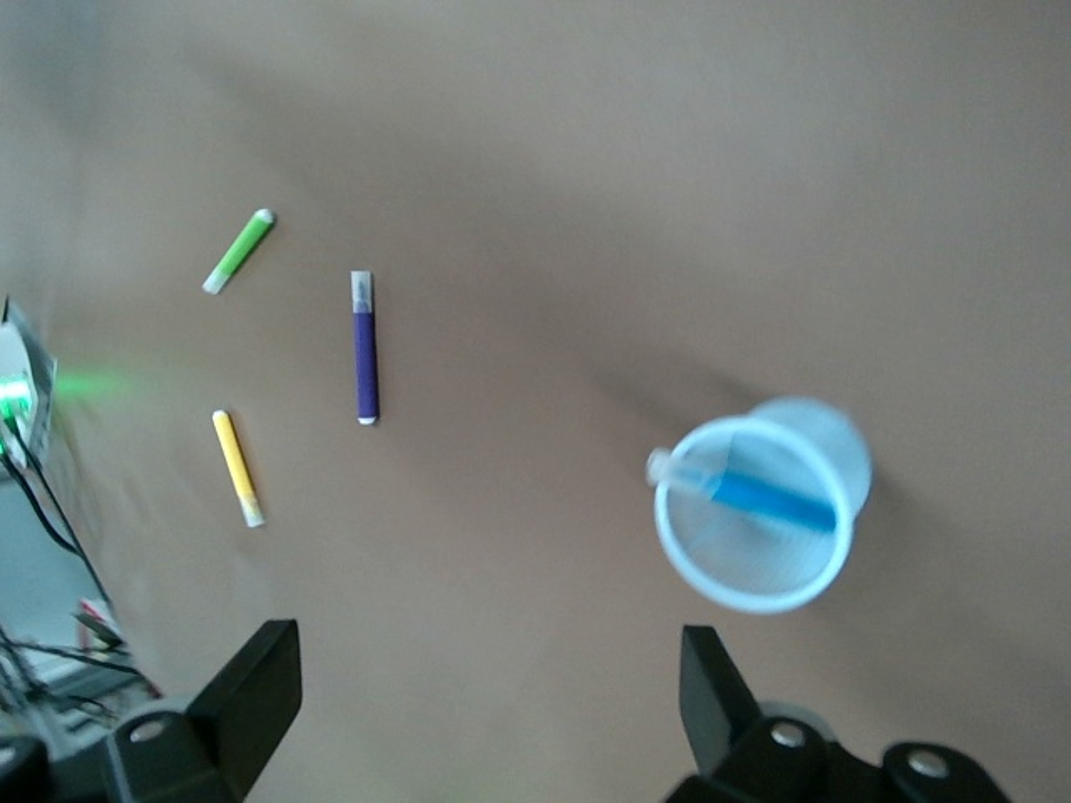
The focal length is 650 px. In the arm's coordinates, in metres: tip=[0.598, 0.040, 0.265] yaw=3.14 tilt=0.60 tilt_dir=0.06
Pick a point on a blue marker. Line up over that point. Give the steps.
Blue marker: at (358, 276)
Spot straight below the gripper: (730, 474)
Error right in the picture: about -0.344 m
Error up in the picture: about 0.109 m
Picture right, in the arm's axes = (cos(yaw), sin(yaw)) = (cos(3.14), sin(3.14)) = (-1.000, 0.002)
Picture up, in the arm's axes = (-sin(yaw), cos(yaw)) = (-0.002, -1.000)
Move = error right * picture right + error up * picture up = -0.344 * (-1.000, 0.002) + 0.109 * (-0.002, -1.000) = (0.344, -0.110) m
New position = tip + move = (0.598, 0.040) + (0.344, -0.110) = (0.942, -0.070) m
Distance to move = sqrt(0.344^2 + (-0.110)^2) = 0.361 m
Lined up before the move (within 0.02 m)? 0.361 >= 0.02, so no
